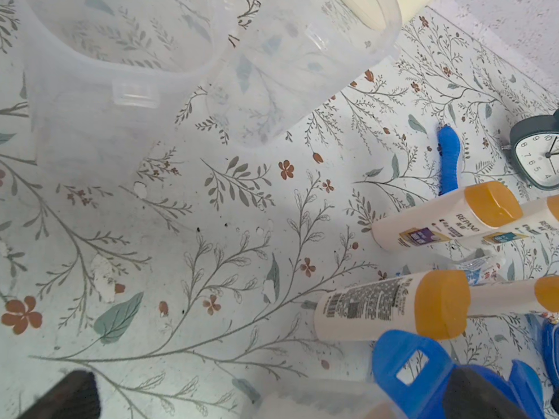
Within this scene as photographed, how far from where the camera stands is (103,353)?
0.225 metres

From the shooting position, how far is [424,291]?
228 millimetres

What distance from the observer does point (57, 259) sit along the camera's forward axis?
0.223 meters

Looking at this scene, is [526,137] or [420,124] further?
[526,137]

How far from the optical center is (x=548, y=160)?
1.656ft

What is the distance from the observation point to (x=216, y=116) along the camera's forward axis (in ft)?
0.969

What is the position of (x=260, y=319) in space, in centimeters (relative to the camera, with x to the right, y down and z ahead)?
(-1.4, 7.2, 27.8)

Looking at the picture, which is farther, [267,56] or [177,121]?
[177,121]

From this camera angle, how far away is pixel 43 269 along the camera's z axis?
21.9cm

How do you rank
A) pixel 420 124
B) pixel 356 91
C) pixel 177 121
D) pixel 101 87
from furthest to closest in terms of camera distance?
1. pixel 420 124
2. pixel 356 91
3. pixel 177 121
4. pixel 101 87

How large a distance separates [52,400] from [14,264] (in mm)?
171

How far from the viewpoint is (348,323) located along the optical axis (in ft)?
0.889

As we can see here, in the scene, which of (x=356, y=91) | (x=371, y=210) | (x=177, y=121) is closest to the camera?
(x=177, y=121)

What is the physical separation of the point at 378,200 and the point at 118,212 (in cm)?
23.3

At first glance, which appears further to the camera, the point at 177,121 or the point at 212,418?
the point at 177,121

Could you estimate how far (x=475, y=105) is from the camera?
51.2 cm

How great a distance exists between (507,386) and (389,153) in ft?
0.830

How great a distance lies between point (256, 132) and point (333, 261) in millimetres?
120

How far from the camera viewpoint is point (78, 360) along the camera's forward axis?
0.715 feet

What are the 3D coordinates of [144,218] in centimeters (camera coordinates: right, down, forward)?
(-9.0, 0.5, 25.4)

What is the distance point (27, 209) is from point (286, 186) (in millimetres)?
179

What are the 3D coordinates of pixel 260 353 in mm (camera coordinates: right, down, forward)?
(-13, 93, 272)

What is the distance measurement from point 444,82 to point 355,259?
0.962 ft
